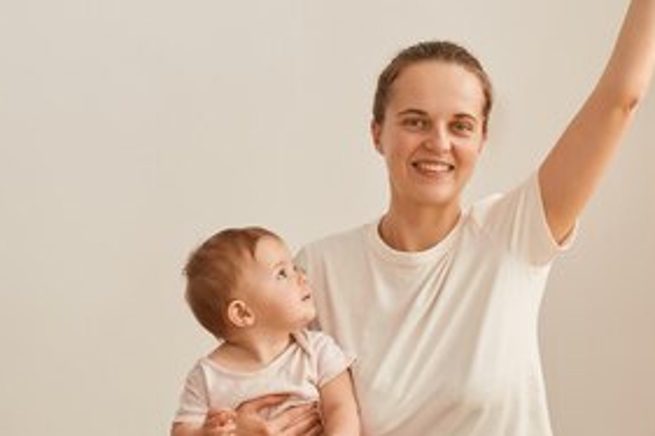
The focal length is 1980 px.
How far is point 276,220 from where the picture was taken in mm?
3522

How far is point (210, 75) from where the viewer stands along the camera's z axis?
11.5 ft

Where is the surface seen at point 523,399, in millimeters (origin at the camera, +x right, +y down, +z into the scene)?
(232, 216, 2344)

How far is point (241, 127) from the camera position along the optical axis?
11.5ft

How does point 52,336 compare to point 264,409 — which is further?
point 52,336

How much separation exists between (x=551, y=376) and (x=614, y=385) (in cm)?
12

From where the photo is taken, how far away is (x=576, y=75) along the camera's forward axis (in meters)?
3.61

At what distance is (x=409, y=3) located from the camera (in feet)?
11.7

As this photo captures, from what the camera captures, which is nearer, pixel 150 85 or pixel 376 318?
pixel 376 318

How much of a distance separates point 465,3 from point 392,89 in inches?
48.7

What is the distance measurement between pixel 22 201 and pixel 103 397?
1.21 feet

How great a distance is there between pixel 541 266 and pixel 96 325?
1.27m

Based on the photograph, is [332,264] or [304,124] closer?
[332,264]

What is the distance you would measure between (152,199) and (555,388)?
2.67 ft

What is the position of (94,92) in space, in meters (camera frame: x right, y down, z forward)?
(-0.40, -0.22, 3.47)

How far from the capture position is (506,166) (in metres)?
3.59

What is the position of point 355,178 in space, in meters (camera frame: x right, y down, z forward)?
(0.05, -0.07, 3.53)

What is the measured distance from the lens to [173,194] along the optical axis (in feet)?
11.5

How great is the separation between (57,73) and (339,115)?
0.50m

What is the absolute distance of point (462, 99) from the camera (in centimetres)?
234

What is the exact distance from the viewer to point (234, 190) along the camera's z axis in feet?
11.5
